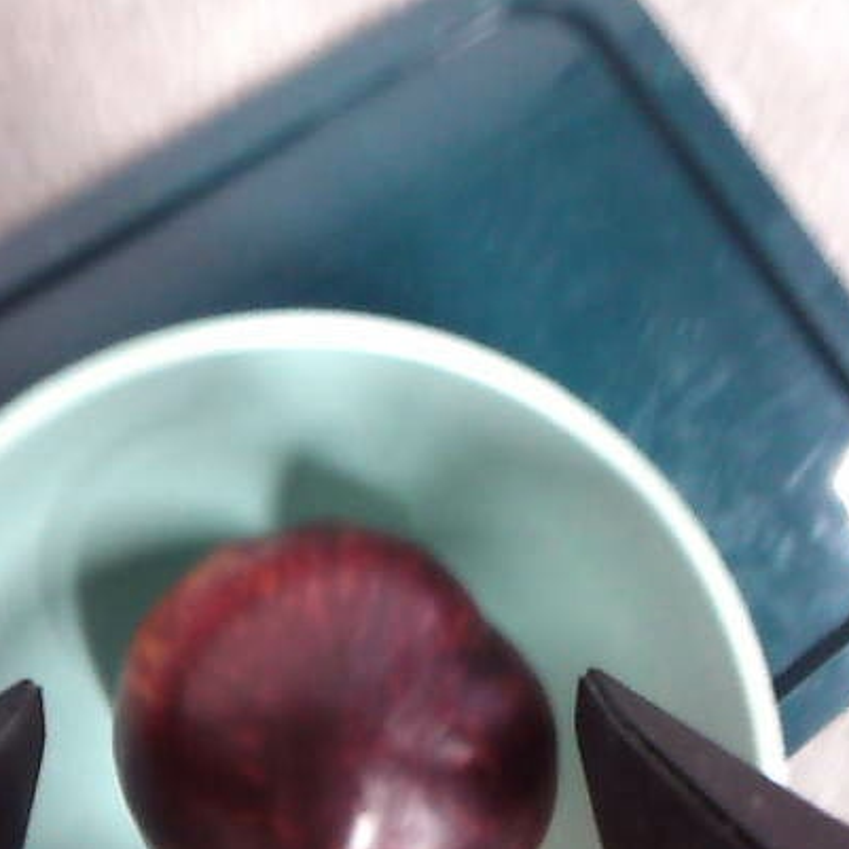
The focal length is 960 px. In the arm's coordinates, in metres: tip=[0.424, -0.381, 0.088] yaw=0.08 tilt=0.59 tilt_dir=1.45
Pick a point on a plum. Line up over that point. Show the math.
Plum: at (339, 771)
Where the gripper would land: (322, 702)
Gap right in the picture ≈ 0.000 m
Gap up in the picture ≈ -0.008 m
Picture right, in the arm's axes = (cos(yaw), sin(yaw)) = (cos(0.08), sin(0.08)) = (0.997, 0.080)
Picture up, in the arm's axes = (-sin(yaw), cos(yaw)) = (-0.080, 0.997)
Move = gap right · picture right + gap up · picture up = 0.000 · (0.997, 0.080) + (-0.008) · (-0.080, 0.997) = (0.001, -0.008) m
Target = tip + move = (0.424, -0.381) + (0.001, -0.008) = (0.425, -0.389) m
Length of the move = √(0.001² + (-0.008)²) = 0.008 m
Lined up already (within 0.02 m)? 0.008 < 0.02, so yes
